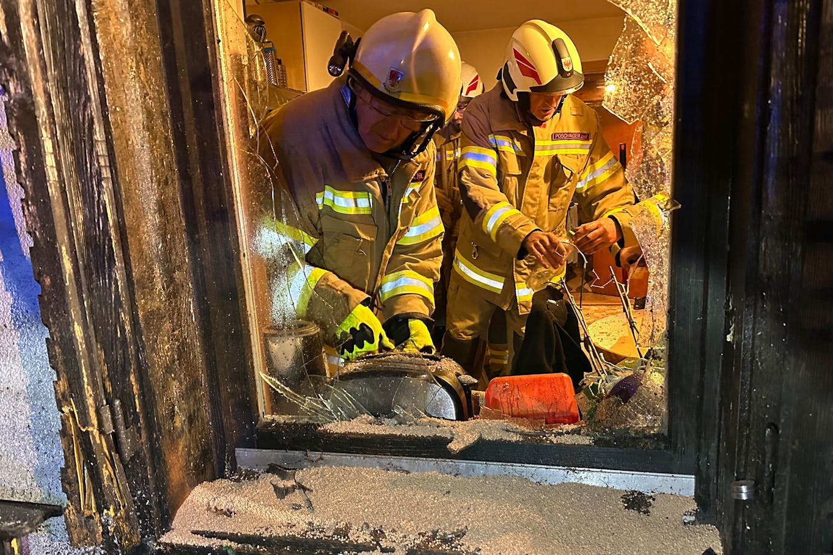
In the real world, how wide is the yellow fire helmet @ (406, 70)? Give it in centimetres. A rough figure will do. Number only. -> 29
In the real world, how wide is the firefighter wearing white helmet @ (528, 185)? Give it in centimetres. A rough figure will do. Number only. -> 55
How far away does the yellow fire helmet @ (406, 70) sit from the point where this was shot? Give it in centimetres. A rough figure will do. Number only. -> 149
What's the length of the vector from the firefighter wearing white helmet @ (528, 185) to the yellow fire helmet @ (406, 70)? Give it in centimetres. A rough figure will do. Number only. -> 68
